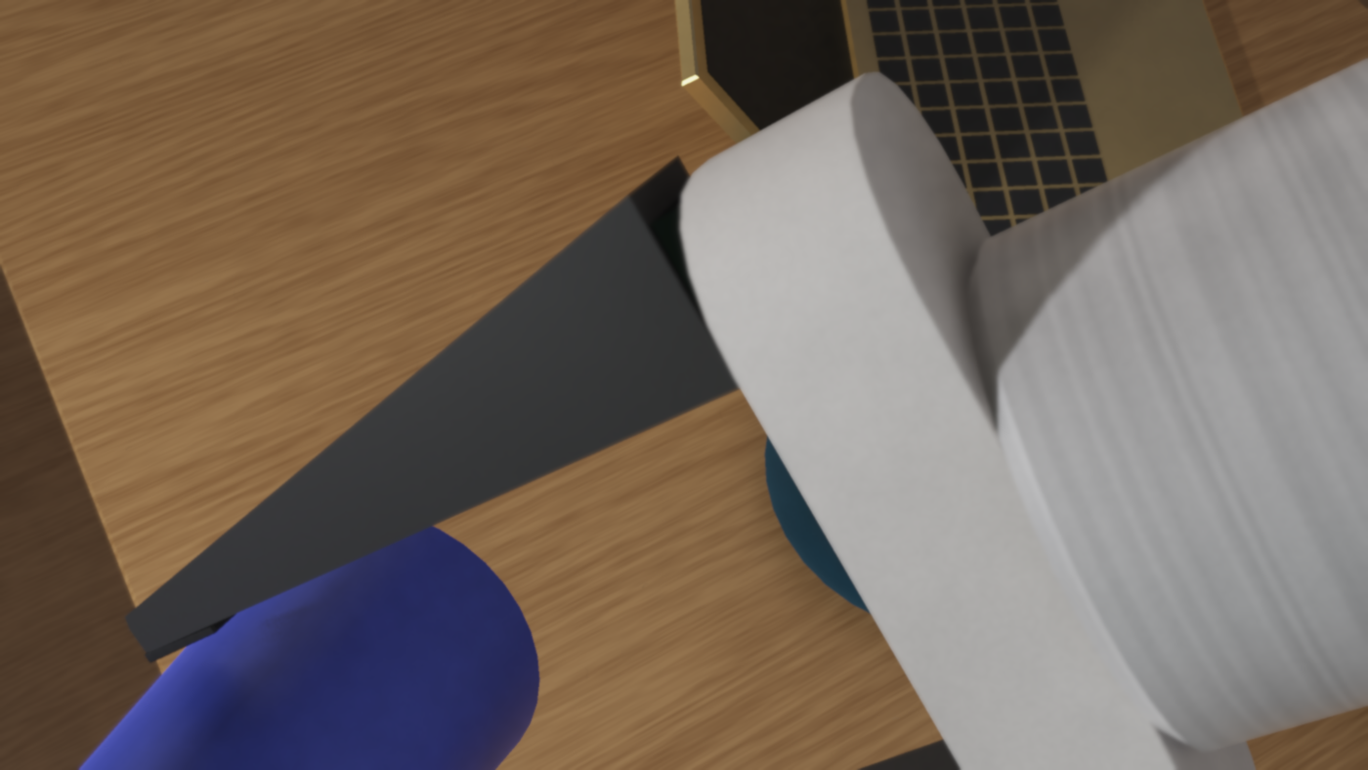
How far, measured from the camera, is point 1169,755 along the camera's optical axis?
168 mm

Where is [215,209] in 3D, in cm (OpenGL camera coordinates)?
(-24.8, 9.3, -73.8)

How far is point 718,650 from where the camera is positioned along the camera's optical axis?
0.620 metres

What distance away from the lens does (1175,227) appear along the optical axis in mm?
155

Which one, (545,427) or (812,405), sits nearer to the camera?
(812,405)

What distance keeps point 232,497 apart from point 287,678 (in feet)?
1.435

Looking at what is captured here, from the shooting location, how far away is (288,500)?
21.4 cm

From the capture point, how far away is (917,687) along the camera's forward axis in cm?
17.4

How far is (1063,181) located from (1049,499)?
0.623 metres

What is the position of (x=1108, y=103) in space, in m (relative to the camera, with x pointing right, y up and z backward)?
(0.235, 0.156, -0.772)

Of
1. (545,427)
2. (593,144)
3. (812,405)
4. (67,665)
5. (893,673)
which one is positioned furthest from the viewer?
(67,665)

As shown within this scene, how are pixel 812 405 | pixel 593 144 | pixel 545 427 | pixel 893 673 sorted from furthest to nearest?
pixel 593 144 > pixel 893 673 > pixel 545 427 > pixel 812 405

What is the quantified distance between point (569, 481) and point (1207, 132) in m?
0.400

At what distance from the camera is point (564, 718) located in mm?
603

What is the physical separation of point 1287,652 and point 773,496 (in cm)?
49.0

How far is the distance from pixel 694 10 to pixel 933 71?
24.2 cm

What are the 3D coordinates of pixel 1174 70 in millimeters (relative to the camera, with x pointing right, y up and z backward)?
(276, 177, -785)

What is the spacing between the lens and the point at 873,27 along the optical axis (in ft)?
2.610

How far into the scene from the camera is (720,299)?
0.164 metres

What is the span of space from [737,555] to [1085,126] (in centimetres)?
31.6

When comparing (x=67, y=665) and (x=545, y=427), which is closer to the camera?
(x=545, y=427)

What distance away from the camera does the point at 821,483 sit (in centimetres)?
16.7
